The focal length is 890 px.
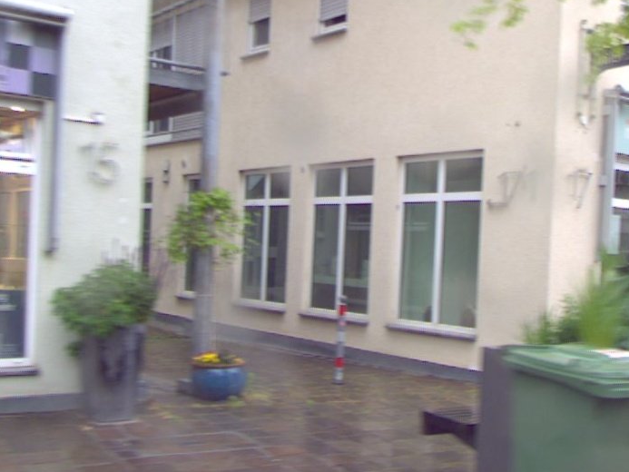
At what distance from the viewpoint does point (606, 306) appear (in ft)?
15.3

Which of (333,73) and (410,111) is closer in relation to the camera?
(410,111)

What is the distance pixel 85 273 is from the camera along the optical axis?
712cm

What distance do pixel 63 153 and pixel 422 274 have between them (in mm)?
5099

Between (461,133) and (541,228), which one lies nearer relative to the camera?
(541,228)

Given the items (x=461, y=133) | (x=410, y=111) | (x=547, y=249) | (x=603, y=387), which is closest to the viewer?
(x=603, y=387)

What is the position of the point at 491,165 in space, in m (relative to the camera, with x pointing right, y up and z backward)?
(1.93, 0.73, -9.77)

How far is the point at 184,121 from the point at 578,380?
12.7m

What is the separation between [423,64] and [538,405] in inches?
298

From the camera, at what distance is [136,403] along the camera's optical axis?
294 inches

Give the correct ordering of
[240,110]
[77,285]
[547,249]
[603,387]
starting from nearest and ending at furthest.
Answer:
[603,387]
[77,285]
[547,249]
[240,110]

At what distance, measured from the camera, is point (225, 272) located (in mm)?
14217

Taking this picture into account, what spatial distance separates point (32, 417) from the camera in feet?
22.9

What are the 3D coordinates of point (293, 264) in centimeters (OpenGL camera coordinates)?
(-29, -39, -1272)

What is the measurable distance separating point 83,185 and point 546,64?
4.89 metres

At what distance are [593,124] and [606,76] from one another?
562 millimetres

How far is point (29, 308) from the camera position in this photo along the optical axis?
279 inches

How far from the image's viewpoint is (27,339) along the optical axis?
23.2 ft

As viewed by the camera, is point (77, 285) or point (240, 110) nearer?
point (77, 285)

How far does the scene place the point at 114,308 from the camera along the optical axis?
6.72 metres

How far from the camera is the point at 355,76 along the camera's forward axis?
11755 mm

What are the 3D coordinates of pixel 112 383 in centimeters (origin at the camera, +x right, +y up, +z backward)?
(-157, -110, -692)

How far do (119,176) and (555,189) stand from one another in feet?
14.8
